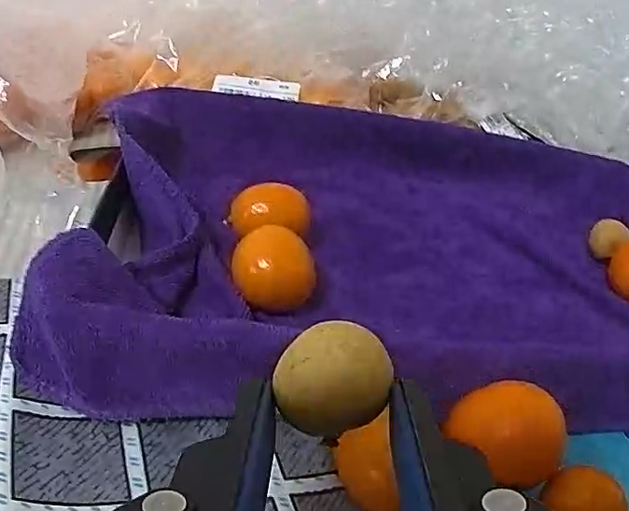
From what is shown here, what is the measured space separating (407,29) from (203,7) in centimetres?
15.7

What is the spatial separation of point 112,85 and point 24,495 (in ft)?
0.89

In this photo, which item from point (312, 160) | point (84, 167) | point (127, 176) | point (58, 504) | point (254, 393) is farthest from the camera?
point (312, 160)

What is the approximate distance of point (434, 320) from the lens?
0.24 meters

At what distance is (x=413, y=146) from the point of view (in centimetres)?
34.7

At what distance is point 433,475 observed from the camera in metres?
0.09

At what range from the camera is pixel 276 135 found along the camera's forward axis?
1.082ft

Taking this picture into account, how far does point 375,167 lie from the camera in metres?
0.34

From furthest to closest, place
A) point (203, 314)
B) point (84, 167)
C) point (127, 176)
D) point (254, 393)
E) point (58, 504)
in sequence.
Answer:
point (84, 167), point (127, 176), point (203, 314), point (58, 504), point (254, 393)

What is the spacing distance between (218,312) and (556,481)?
0.442ft

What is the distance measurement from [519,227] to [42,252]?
0.832ft

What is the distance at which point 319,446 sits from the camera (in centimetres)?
18.1

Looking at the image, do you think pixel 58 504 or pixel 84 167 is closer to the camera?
pixel 58 504

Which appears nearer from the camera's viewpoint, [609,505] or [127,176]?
[609,505]

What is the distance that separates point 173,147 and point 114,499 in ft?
0.65

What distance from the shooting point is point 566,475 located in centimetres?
15.7

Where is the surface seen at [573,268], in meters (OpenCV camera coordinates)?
(0.140, 0.007, 0.290)

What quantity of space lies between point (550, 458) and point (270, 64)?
31.0 cm

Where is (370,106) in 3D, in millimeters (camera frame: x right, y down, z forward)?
(39, -104, 393)

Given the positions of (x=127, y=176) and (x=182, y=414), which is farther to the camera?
(x=127, y=176)

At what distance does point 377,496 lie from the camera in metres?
0.15

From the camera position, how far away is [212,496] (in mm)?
81

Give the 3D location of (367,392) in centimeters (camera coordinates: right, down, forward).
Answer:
(1.0, 2.7, 11.2)
